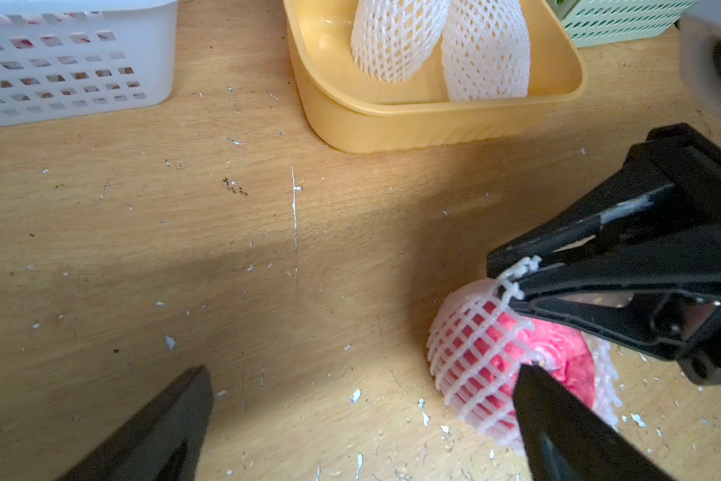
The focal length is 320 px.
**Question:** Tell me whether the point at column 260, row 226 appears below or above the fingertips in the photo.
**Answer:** above

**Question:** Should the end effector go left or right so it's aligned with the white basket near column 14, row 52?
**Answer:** left

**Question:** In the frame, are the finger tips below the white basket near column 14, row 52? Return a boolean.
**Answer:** true

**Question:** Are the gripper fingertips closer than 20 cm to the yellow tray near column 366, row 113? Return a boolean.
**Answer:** true

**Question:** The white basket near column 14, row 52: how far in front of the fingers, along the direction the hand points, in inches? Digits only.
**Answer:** 3.7

